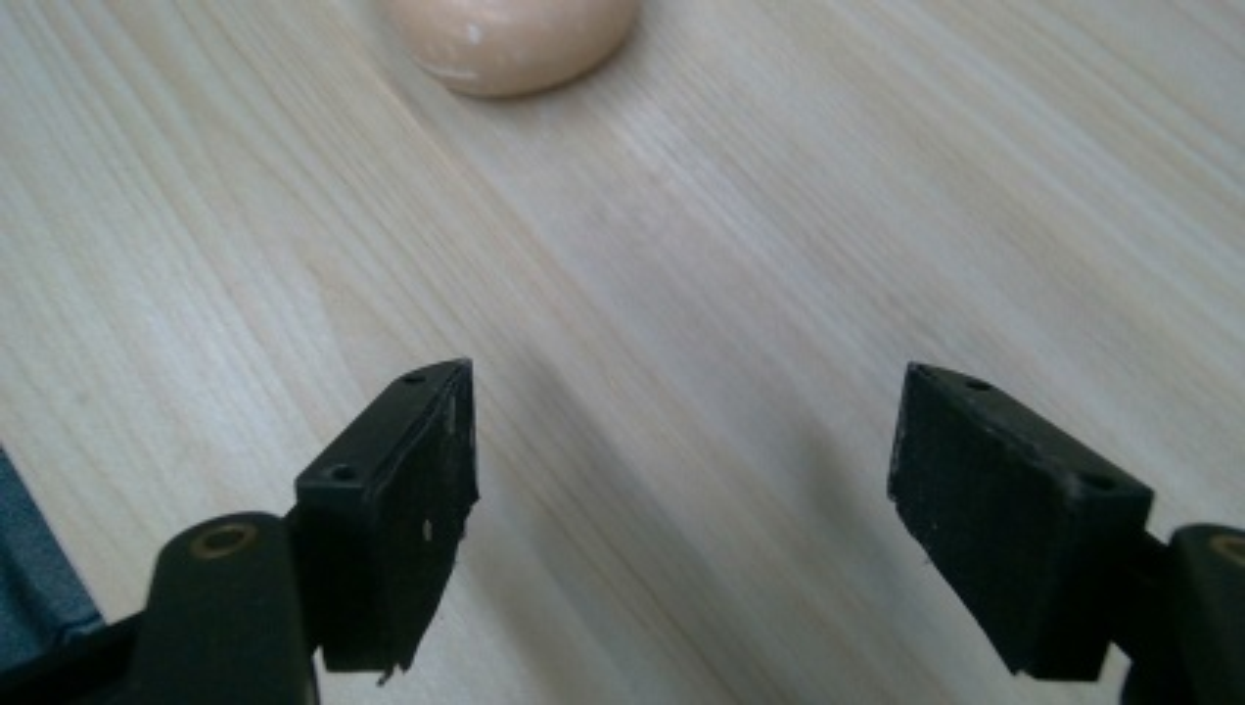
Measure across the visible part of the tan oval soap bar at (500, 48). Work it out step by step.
Actual size ≈ 4.3 cm
Endpoints: (412, 48), (615, 48)
Size in pixels = 615 - 412 = 203 px
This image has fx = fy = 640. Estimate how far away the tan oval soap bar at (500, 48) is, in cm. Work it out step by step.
Distance from the camera = focal length × actual size / size in pixels = 640 × 4.3 / 203 = 13.6 cm
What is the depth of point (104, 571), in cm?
12.1
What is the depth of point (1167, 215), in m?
0.13
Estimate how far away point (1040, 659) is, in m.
0.07
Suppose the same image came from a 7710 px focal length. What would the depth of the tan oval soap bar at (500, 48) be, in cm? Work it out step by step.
Distance from the camera = focal length × actual size / size in pixels = 7710 × 4.3 / 203 = 163.3 cm
